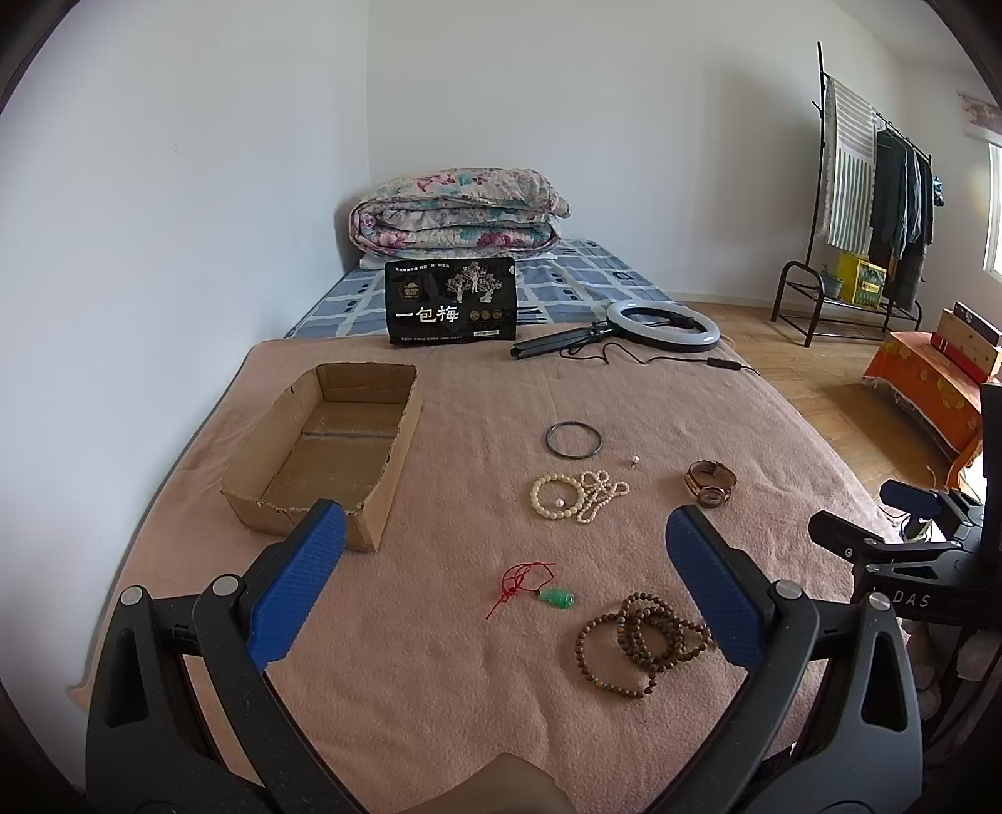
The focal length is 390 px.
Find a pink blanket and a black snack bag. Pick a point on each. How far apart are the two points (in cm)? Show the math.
Pink blanket: at (408, 690), depth ~ 22.2 cm
Black snack bag: at (436, 300), depth ~ 66.6 cm
Difference across the image ~ 39.3 cm
Depth difference = 66.6 - 22.2 = 44.4 cm
Distance = sqrt(difference across the image**2 + depth difference**2) = sqrt(39.3**2 + 44.4**2) = 59.3 cm
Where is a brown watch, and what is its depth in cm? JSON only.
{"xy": [711, 481], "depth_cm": 40.0}
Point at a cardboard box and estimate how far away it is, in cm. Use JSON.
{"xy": [335, 436], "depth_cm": 46.6}
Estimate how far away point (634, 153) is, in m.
1.50
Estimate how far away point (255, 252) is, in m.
0.65
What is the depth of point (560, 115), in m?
1.39
